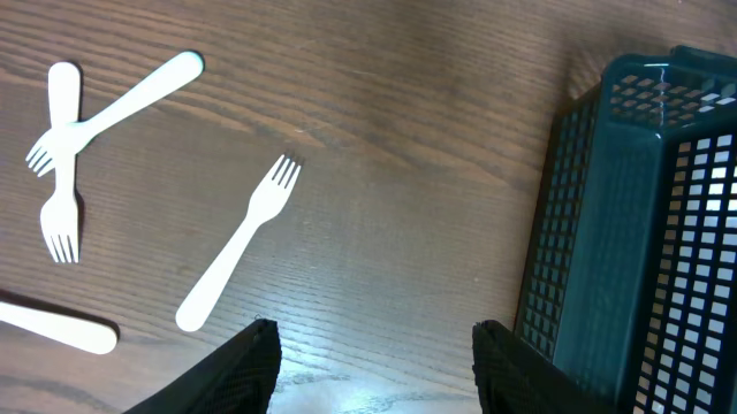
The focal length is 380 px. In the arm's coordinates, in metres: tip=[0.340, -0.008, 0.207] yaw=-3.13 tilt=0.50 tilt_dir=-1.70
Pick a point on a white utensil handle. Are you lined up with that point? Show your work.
White utensil handle: at (196, 308)
Spot straight below the gripper: (349, 258)
Offset right in the image ≈ -0.123 m
Offset up in the image ≈ -0.040 m
Image right, in the arm's axes = (cos(yaw), sin(yaw)) = (cos(-3.13), sin(-3.13)) = (-1.000, -0.012)
Image up, in the arm's axes = (-sin(yaw), cos(yaw)) = (0.012, -1.000)
Move = offset right × image right + offset up × image up = -0.123 × (-1.000, -0.012) + (-0.040) × (0.012, -1.000) = (0.123, 0.041) m
Goal = tip + move = (0.340, -0.008) + (0.123, 0.041) = (0.463, 0.033) m
Distance to move = √(0.123² + 0.041²) = 0.130 m
Lined up (within 0.02 m)? 0.130 ≥ 0.02, so no
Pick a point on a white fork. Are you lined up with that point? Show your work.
White fork: at (270, 197)
Spot straight below the gripper: (349, 258)
Offset right in the image ≈ -0.064 m
Offset up in the image ≈ 0.051 m
Image right, in the arm's axes = (cos(yaw), sin(yaw)) = (cos(-3.13), sin(-3.13)) = (-1.000, -0.012)
Image up, in the arm's axes = (-sin(yaw), cos(yaw)) = (0.012, -1.000)
Move = offset right × image right + offset up × image up = -0.064 × (-1.000, -0.012) + 0.051 × (0.012, -1.000) = (0.065, -0.050) m
Goal = tip + move = (0.340, -0.008) + (0.065, -0.050) = (0.405, -0.058) m
Distance to move = √(0.065² + (-0.050)²) = 0.082 m
Lined up (within 0.02 m)? 0.082 ≥ 0.02, so no
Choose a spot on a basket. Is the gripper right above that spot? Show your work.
Basket: at (625, 312)
Spot straight below the gripper: (349, 258)
Offset right in the image ≈ 0.238 m
Offset up in the image ≈ -0.046 m
Image right, in the arm's axes = (cos(yaw), sin(yaw)) = (cos(-3.13), sin(-3.13)) = (-1.000, -0.012)
Image up, in the arm's axes = (-sin(yaw), cos(yaw)) = (0.012, -1.000)
Move = offset right × image right + offset up × image up = 0.238 × (-1.000, -0.012) + (-0.046) × (0.012, -1.000) = (-0.239, 0.043) m
Goal = tip + move = (0.340, -0.008) + (-0.239, 0.043) = (0.101, 0.035) m
Distance to move = √((-0.239)² + 0.043²) = 0.243 m
Lined up (within 0.02 m)? 0.243 ≥ 0.02, so no
